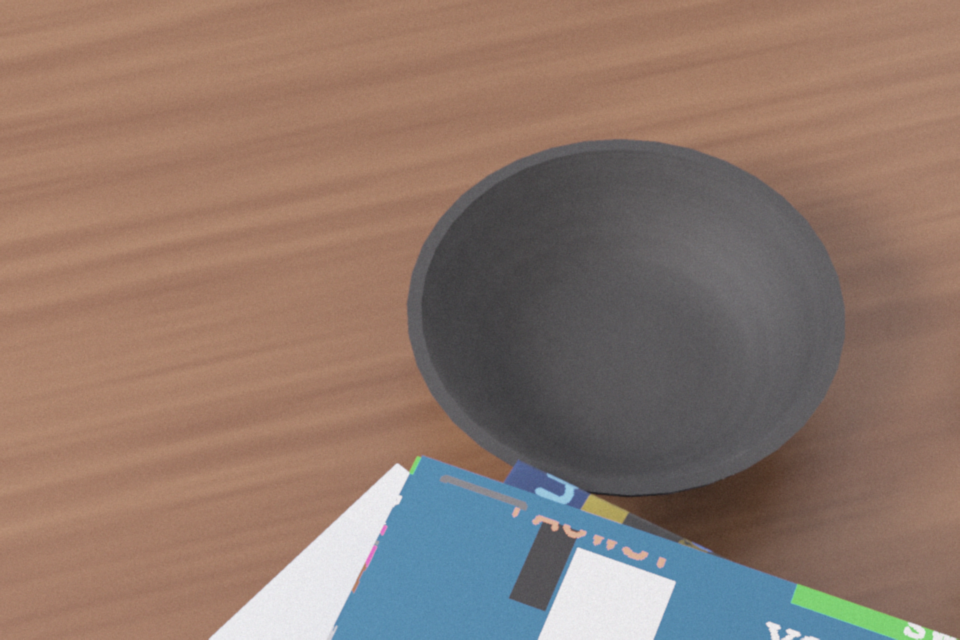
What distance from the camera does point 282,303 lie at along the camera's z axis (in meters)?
0.434

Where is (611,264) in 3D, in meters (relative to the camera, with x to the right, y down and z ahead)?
(0.029, -0.012, 0.433)

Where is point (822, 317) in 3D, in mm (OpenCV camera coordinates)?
(71, -1, 402)

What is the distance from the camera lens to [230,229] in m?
0.447

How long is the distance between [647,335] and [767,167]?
0.059 metres

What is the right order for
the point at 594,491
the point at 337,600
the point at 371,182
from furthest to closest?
the point at 371,182
the point at 594,491
the point at 337,600

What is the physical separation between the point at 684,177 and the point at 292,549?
117 millimetres

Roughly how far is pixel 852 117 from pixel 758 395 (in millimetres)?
89

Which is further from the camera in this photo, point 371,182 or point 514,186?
point 371,182

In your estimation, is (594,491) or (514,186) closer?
(594,491)

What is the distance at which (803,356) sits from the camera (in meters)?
0.403

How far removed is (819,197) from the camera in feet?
1.473

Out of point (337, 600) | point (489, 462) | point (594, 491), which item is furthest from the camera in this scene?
point (489, 462)

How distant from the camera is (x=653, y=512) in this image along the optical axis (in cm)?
40.2

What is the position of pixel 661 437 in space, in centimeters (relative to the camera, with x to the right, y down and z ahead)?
(3.8, 2.5, 40.8)

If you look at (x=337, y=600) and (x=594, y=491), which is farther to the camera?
(x=594, y=491)

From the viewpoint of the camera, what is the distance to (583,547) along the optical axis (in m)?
0.330

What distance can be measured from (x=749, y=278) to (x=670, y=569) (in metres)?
0.112

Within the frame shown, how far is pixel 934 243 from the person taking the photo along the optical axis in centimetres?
44.1

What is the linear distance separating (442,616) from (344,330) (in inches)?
4.70

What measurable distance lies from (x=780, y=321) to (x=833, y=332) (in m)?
0.019

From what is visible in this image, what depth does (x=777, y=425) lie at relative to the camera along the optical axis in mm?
390

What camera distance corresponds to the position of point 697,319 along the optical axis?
42.5 cm
